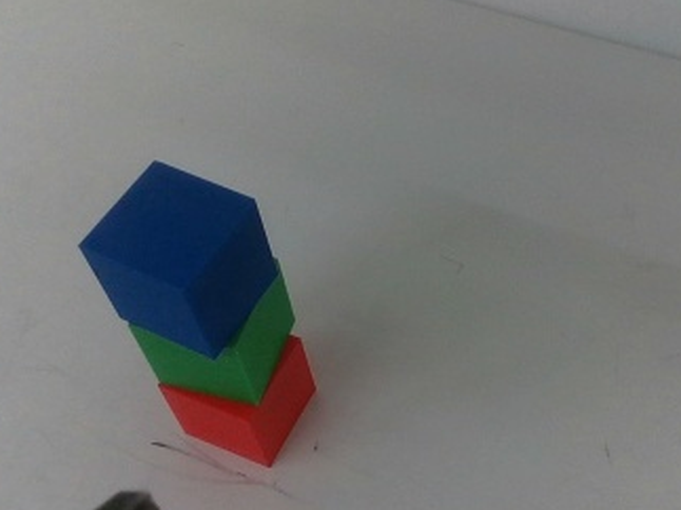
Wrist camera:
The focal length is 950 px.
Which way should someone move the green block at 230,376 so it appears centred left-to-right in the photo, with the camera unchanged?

right

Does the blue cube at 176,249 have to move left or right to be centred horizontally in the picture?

right

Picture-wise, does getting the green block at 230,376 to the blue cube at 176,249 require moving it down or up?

up

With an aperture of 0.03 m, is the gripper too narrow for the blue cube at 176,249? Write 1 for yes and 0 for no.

1

